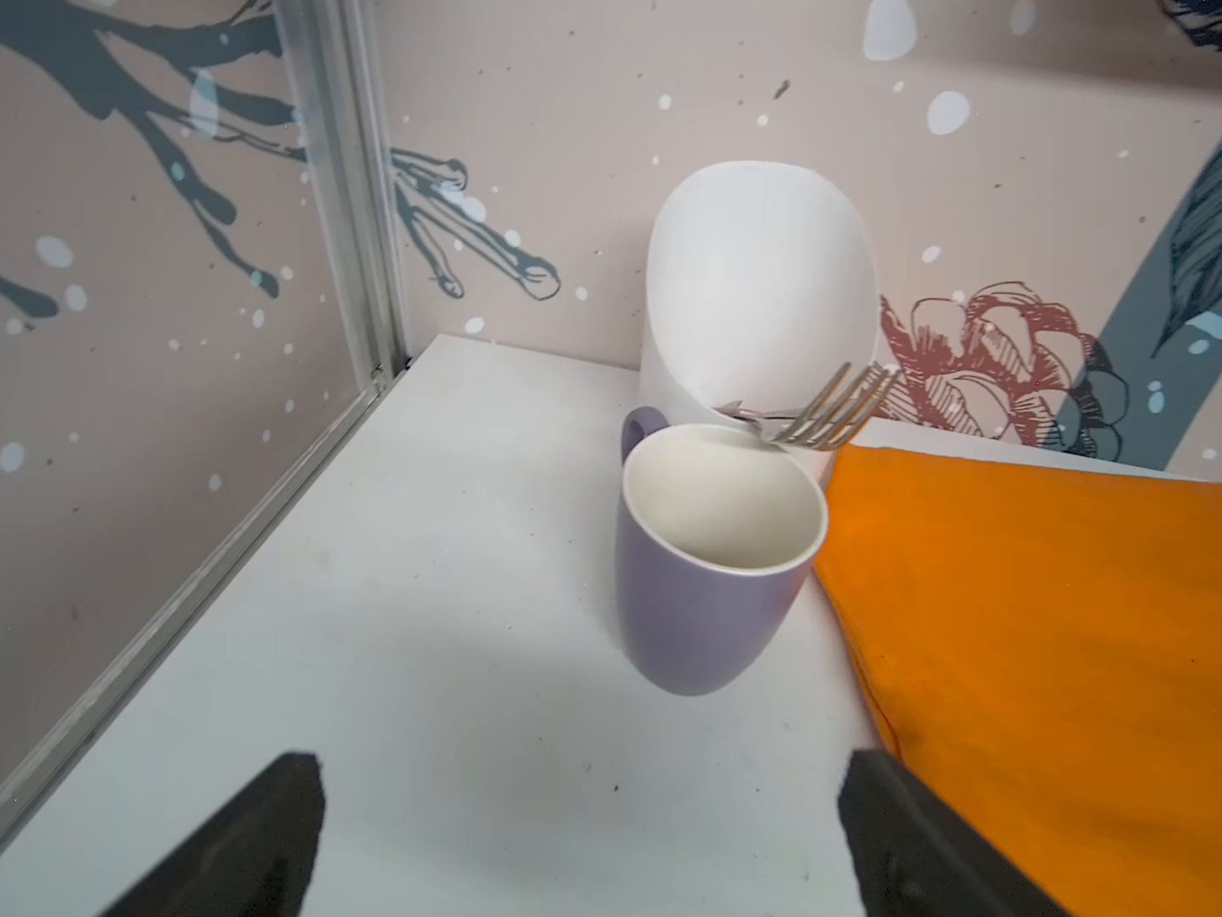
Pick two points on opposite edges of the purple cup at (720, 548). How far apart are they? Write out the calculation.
Actual span ≈ 11.3 cm
Endpoints: (712, 690), (727, 427)
Apparent span = √((727 − 712)² + (690 − 427)²) = 263 px
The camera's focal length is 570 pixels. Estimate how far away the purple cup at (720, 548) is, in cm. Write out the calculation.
Distance = focal length × actual span ÷ apparent span = 570 × 11.3 ÷ 263 = 24.5 cm
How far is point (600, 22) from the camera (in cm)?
35.7
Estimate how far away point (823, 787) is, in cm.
24.7
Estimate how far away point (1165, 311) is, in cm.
38.3
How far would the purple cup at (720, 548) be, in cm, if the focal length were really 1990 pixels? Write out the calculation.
Distance = focal length × actual span ÷ apparent span = 1990 × 11.3 ÷ 263 = 85.5 cm
